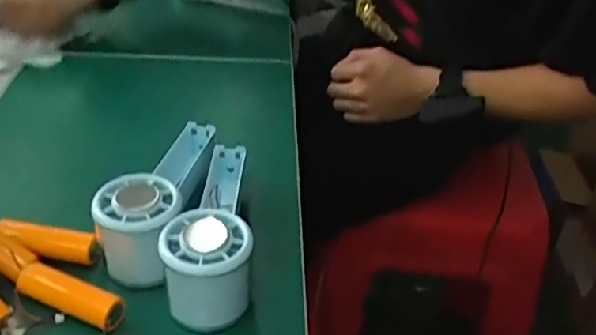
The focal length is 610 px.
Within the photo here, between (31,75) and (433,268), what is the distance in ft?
1.838

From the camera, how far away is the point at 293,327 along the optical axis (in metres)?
0.406

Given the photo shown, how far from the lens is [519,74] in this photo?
66.5cm

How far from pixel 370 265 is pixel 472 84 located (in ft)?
1.028

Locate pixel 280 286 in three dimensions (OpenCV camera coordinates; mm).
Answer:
(-12, 83, 427)

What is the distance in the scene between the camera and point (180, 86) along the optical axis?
656 mm

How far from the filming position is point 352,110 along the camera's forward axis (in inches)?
29.02

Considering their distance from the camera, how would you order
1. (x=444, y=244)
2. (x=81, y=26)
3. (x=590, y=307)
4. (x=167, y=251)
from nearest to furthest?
(x=167, y=251)
(x=81, y=26)
(x=444, y=244)
(x=590, y=307)

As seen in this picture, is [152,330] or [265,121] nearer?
[152,330]

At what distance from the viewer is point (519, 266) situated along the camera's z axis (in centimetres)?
80.8

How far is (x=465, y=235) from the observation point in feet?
2.589

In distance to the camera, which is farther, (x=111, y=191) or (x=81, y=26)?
(x=81, y=26)

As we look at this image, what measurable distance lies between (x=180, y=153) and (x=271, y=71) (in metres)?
0.174

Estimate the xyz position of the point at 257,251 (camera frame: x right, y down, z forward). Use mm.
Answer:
(-30, 62, 454)

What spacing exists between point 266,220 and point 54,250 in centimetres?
15.7

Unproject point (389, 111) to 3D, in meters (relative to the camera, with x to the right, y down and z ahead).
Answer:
(0.120, -0.074, 0.807)

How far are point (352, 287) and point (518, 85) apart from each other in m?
0.389

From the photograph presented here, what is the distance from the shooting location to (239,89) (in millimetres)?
636

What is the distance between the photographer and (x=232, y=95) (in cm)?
63.8

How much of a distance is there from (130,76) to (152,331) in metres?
0.350

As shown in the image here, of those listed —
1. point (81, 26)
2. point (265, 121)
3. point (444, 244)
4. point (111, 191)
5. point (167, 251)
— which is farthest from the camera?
point (444, 244)

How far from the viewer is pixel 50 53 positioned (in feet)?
2.236

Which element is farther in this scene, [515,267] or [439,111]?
[515,267]
